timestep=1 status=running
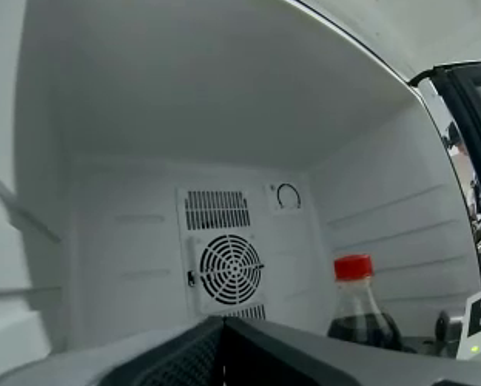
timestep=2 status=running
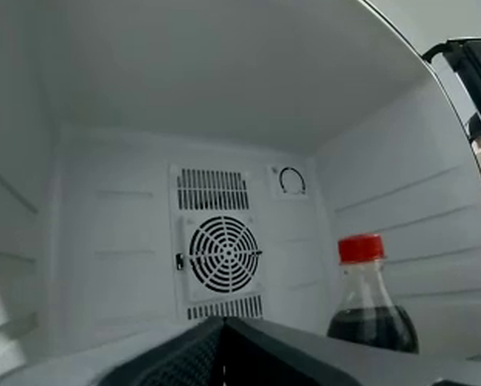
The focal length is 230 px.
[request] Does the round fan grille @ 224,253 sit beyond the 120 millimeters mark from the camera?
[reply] yes
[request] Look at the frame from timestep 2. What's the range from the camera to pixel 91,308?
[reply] around 161 millimeters
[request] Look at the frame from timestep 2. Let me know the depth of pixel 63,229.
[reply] around 168 millimeters
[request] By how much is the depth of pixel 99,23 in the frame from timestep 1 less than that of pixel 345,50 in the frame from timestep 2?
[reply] 72 millimeters
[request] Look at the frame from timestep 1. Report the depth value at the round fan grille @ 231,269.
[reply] around 254 millimeters
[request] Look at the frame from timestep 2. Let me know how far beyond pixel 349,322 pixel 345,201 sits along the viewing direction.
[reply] around 167 millimeters
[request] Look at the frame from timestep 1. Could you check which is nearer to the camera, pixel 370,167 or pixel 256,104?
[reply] pixel 256,104
